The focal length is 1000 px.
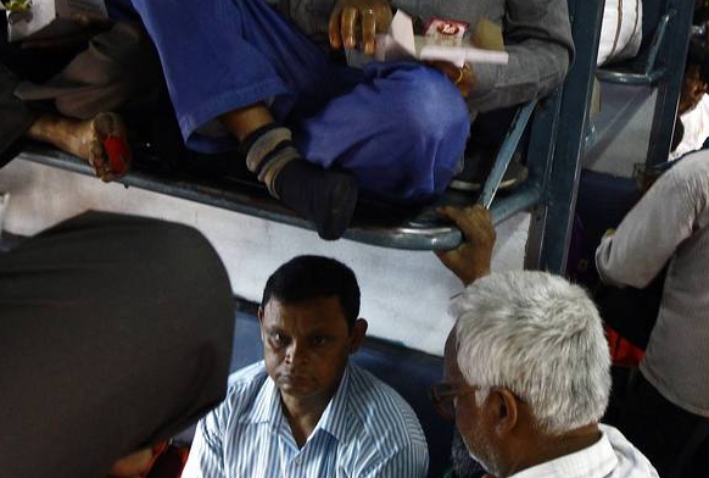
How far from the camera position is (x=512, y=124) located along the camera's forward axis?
266 centimetres

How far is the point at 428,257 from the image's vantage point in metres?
3.42

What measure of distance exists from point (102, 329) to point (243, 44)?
1.30m

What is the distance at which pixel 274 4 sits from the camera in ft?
8.36

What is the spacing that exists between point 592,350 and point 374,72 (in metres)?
0.80

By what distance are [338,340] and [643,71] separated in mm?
2710

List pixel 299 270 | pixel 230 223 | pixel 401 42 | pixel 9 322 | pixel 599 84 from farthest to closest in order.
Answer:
pixel 599 84, pixel 230 223, pixel 299 270, pixel 401 42, pixel 9 322

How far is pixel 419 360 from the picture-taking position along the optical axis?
3.57m

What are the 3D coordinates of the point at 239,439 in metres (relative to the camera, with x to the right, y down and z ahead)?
(-0.34, 0.58, 3.06)

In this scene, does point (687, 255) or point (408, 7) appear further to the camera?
point (687, 255)

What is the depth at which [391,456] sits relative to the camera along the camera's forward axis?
9.55 feet

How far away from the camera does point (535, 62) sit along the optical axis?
2.53 meters

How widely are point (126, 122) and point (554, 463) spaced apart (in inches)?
52.7

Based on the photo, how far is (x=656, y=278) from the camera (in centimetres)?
376

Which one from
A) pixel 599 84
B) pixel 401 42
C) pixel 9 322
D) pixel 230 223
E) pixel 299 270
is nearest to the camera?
pixel 9 322

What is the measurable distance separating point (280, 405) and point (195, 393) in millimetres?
1895

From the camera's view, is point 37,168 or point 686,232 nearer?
point 686,232

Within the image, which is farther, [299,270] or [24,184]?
[24,184]

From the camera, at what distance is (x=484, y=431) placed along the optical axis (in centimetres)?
215

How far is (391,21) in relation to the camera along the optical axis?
2.32 meters

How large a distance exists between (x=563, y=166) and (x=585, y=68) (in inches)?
11.8

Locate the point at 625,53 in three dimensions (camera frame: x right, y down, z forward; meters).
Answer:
(1.30, -0.89, 4.65)

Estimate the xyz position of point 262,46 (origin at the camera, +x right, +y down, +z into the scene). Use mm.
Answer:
(-214, -450, 2312)
